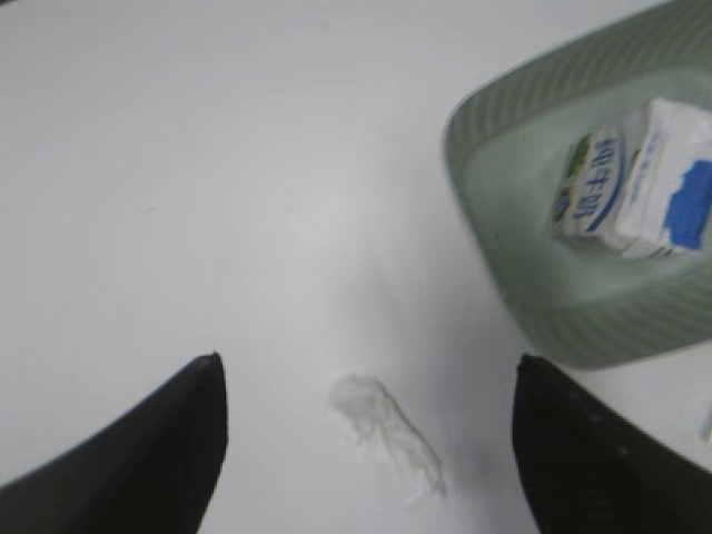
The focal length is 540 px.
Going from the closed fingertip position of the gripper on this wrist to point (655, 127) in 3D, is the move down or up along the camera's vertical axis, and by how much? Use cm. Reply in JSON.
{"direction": "up", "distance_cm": 8.5}

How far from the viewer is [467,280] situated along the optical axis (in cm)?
35.2

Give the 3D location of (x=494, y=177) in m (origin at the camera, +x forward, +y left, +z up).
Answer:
(0.348, -0.086, 0.047)

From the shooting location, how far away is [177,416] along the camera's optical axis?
0.093m

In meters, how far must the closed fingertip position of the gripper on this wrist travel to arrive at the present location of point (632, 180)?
0.175

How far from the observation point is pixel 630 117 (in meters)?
0.254

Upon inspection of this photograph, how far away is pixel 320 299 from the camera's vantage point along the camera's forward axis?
35.9 centimetres

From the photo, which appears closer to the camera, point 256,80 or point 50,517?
point 50,517

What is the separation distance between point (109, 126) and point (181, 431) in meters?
0.331

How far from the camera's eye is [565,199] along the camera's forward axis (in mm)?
320

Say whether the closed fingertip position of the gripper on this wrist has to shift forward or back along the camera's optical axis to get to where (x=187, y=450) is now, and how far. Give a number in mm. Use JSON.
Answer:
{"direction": "back", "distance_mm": 22}

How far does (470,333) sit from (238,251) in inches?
6.33

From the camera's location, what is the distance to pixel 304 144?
0.362 metres

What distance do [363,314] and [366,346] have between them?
2.1cm

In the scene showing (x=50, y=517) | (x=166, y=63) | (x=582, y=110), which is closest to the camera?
(x=50, y=517)

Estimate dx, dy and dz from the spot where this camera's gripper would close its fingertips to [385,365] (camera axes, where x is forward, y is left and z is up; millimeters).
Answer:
(235, -15, -42)

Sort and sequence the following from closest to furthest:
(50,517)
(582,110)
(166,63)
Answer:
(50,517), (582,110), (166,63)

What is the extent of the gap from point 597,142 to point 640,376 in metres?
0.155

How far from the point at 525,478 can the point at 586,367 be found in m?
0.174

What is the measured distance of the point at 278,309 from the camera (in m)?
0.361

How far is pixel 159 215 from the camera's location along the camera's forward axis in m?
0.369

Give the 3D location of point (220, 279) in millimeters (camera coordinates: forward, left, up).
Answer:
(365, 92, -19)

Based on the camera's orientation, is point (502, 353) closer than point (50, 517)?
No

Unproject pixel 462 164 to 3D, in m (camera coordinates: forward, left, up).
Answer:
(0.347, -0.065, 0.055)

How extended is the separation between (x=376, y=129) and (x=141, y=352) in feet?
0.708

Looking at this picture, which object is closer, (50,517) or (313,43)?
(50,517)

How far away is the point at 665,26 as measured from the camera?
278 millimetres
